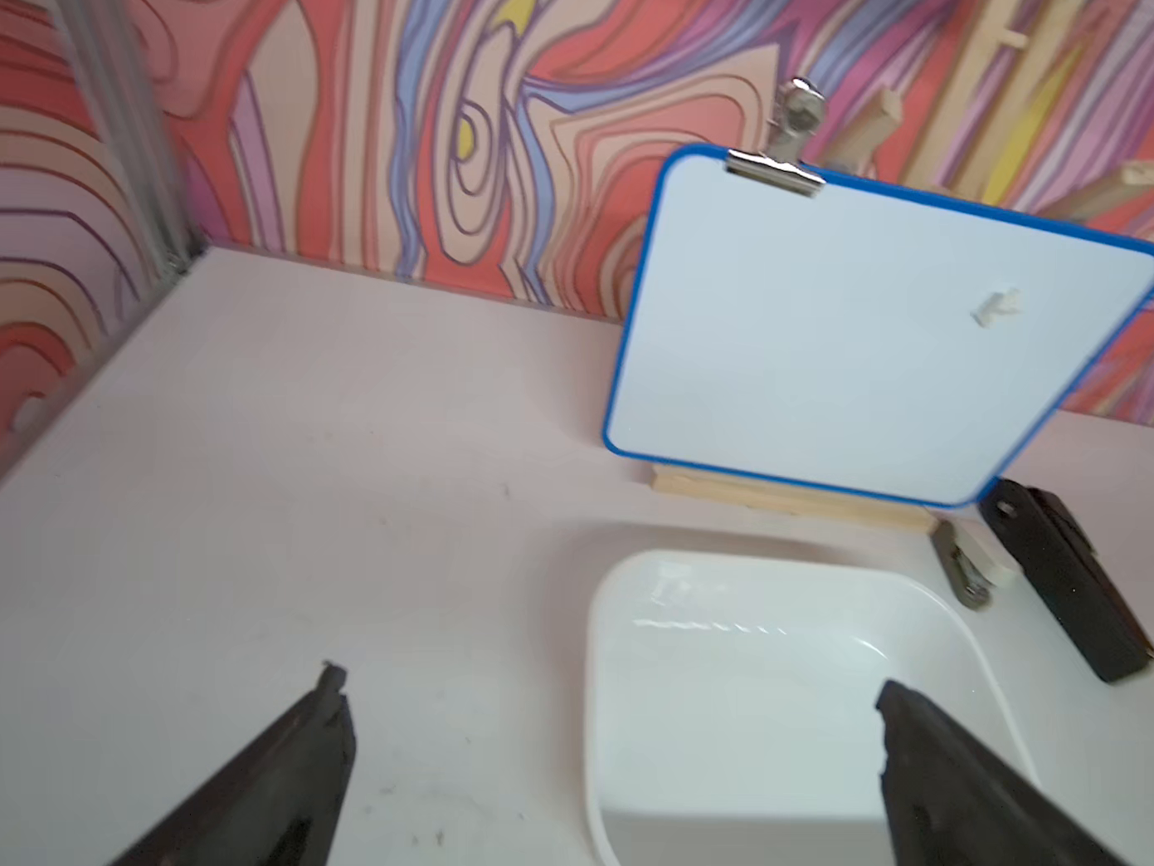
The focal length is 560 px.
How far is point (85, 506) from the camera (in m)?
0.349
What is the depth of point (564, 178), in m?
0.492
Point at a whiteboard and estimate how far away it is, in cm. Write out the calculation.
Pixel: (812, 361)
Endpoints: (635, 293), (1070, 388)
Size in the image = √((1070 - 635)² + (388 - 293)²) = 445 px
Real size ≈ 29.5 cm
Distance from the camera = focal length · real size / size in the image = 560 · 29.5 / 445 = 37.1 cm
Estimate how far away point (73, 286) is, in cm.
41.5
